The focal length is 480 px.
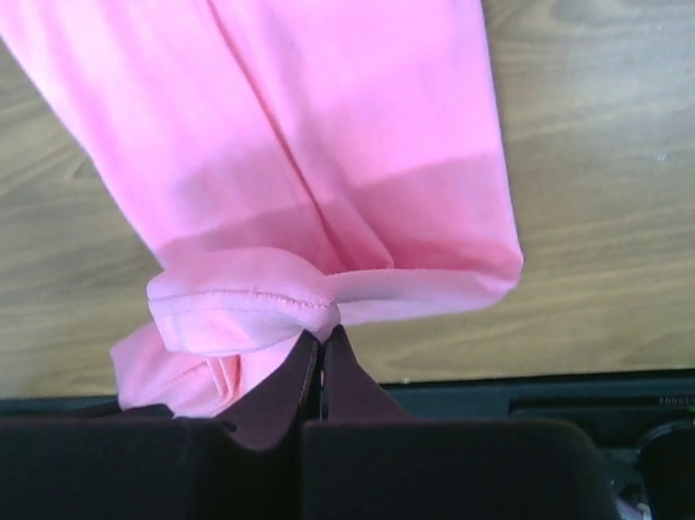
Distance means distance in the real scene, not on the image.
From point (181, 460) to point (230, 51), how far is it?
0.724 feet

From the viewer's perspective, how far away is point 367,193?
23.9cm

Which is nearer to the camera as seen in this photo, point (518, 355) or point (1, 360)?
point (518, 355)

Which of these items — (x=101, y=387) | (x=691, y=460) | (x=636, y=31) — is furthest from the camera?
(x=101, y=387)

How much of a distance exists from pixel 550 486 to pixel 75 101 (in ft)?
0.956

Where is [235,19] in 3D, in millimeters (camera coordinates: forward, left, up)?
(211, 49, 105)

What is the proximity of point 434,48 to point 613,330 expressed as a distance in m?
0.170

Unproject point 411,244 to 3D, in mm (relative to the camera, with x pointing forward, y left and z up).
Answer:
(246, -32, 8)

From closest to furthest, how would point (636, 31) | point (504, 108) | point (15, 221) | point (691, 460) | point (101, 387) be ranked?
point (636, 31) → point (504, 108) → point (691, 460) → point (15, 221) → point (101, 387)

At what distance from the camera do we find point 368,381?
99 millimetres

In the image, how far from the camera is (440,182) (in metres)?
0.226

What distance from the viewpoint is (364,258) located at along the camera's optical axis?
0.256 m

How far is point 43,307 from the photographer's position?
0.369 metres

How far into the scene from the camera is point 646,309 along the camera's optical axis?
0.789 ft

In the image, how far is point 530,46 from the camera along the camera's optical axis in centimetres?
19.0

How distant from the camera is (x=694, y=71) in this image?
0.595ft

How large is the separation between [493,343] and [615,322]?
2.51 inches

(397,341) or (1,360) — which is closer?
(397,341)

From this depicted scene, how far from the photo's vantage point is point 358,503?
0.030 metres

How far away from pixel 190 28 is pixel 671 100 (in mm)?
204

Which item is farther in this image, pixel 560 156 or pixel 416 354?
pixel 416 354

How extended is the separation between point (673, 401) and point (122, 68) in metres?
0.341

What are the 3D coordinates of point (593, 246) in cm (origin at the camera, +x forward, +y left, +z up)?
(22.9, -11.7, 0.6)
